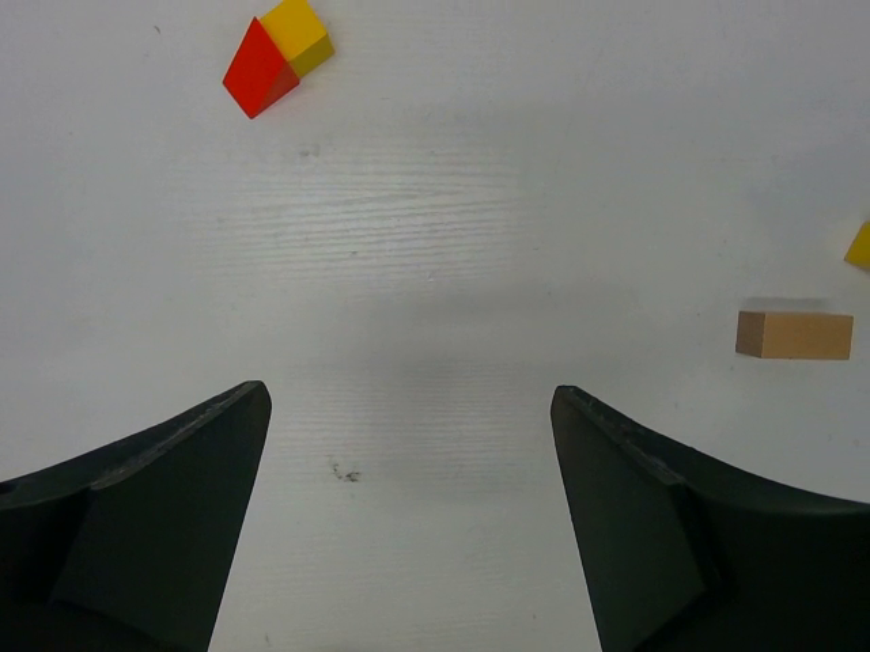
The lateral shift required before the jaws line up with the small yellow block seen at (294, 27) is 2.4 inches to the left.
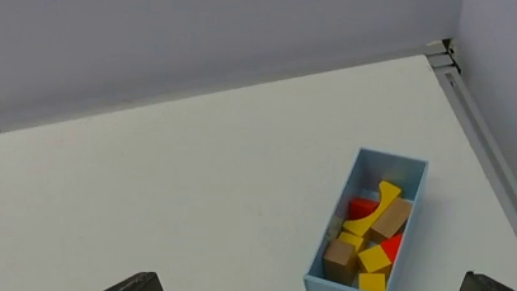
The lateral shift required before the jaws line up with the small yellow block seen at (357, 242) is 2.0 inches to the right.
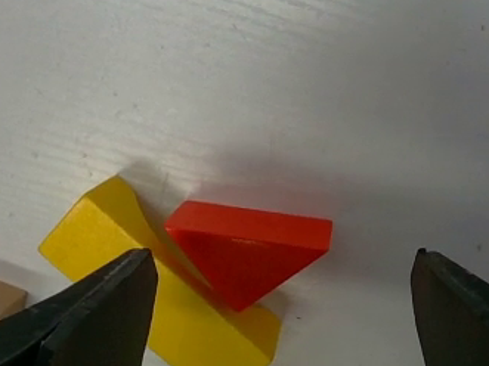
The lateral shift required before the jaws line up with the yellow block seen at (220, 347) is 0.7 inches to the left.
